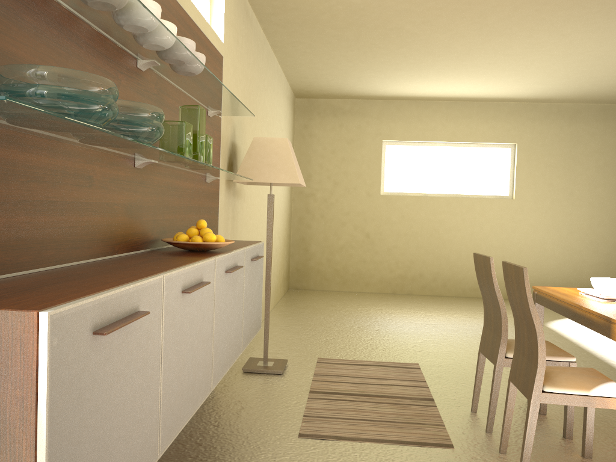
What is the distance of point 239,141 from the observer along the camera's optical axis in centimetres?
438

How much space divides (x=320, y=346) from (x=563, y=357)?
235 cm

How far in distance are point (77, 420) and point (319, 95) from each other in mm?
7422

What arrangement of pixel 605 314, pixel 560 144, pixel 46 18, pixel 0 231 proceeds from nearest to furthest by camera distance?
pixel 0 231
pixel 46 18
pixel 605 314
pixel 560 144

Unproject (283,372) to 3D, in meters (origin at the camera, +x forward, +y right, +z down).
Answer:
(4.02, -0.19, 1.06)

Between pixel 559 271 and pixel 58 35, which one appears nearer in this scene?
pixel 58 35

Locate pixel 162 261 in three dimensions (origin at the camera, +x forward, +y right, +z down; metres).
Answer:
(1.96, -0.53, 0.11)

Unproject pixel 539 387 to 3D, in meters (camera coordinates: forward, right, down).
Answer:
(2.47, 1.07, 0.72)

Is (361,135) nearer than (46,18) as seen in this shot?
No

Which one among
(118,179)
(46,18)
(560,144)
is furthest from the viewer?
(560,144)

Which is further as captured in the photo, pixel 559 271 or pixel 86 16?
pixel 559 271

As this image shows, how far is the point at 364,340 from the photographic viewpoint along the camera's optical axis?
5.22 m

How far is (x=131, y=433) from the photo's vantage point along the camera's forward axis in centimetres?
141

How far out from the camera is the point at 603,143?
7968 millimetres

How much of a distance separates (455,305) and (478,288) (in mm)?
931

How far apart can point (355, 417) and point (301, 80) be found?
16.6 feet

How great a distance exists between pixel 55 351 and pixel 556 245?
822 centimetres

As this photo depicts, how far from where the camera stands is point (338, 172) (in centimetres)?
831

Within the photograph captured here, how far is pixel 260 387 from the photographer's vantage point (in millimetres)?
3722

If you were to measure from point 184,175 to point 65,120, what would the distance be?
5.47ft

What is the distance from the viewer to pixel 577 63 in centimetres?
595

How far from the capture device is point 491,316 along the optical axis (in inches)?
127

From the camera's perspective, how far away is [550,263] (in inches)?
319
